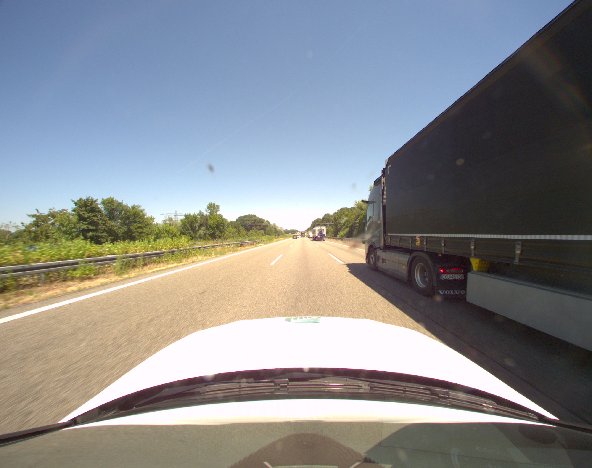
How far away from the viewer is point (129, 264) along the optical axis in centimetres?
1062

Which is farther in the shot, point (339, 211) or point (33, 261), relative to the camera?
point (339, 211)

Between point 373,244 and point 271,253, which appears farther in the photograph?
point 271,253

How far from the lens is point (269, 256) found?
54.5 feet

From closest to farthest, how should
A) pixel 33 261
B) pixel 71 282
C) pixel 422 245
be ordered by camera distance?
pixel 422 245 < pixel 33 261 < pixel 71 282

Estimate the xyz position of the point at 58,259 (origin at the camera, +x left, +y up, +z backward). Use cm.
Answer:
(817, -87, -748)

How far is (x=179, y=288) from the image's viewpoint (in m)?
6.57

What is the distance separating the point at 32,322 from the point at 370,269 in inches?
386

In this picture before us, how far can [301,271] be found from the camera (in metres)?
9.31

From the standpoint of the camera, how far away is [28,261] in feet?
21.6

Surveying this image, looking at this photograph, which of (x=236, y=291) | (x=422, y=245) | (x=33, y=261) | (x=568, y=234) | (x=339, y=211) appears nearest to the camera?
(x=568, y=234)

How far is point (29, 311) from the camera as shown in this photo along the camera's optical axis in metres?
4.73

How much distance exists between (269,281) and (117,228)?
134ft

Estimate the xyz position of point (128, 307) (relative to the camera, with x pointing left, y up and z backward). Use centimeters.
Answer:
(379, -162, -488)

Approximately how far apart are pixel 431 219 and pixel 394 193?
7.92 ft

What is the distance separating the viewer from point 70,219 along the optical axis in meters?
29.7

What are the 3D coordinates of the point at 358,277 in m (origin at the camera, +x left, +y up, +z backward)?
(-2.08, -1.56, -7.90)

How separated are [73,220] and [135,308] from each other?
123ft

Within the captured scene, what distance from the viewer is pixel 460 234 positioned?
13.6 ft

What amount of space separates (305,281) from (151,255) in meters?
9.17

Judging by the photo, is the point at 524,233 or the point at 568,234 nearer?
the point at 568,234

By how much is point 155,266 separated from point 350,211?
169 feet

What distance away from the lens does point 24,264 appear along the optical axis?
661 centimetres
